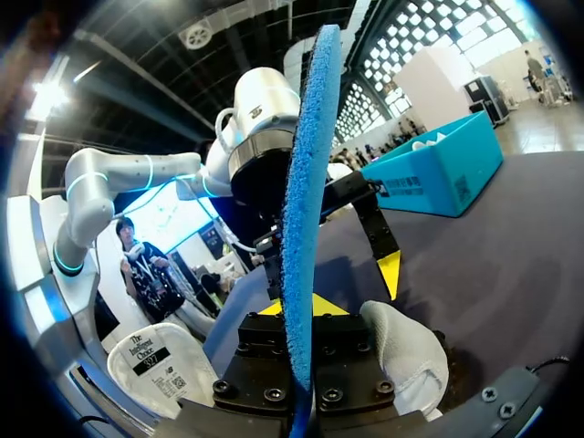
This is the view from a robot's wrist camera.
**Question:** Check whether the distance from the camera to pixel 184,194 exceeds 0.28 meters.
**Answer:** yes

